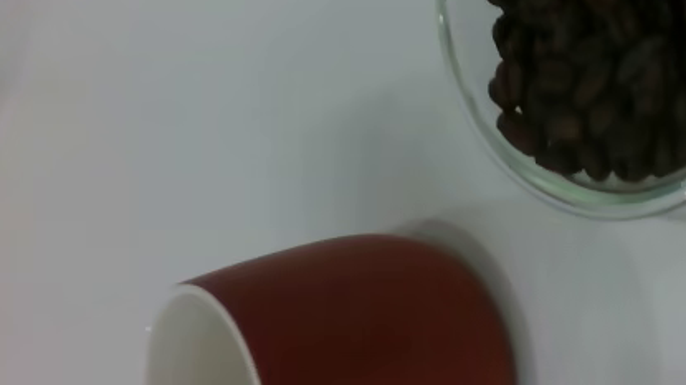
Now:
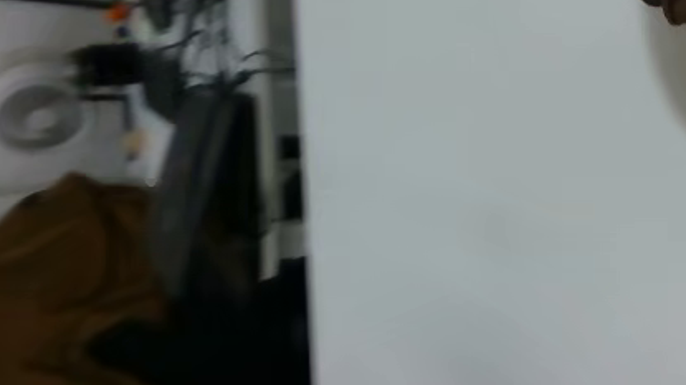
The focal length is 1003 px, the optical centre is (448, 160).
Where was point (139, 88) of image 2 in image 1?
out of view
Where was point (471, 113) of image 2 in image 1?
out of view
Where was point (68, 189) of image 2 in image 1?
out of view
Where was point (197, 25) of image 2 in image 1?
out of view
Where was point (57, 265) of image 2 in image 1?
out of view
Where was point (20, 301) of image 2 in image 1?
out of view
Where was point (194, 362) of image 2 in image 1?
out of view
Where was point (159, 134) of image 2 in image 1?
out of view
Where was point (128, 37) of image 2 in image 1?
out of view
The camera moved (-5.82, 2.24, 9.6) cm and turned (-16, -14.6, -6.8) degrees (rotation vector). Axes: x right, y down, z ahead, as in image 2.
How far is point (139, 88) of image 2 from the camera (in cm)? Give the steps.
Match in image 1: out of view, so can't triangulate
Estimated depth ≈ 217.5 cm
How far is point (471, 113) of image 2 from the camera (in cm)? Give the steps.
Match in image 1: out of view, so can't triangulate
Estimated depth ≈ 52.7 cm
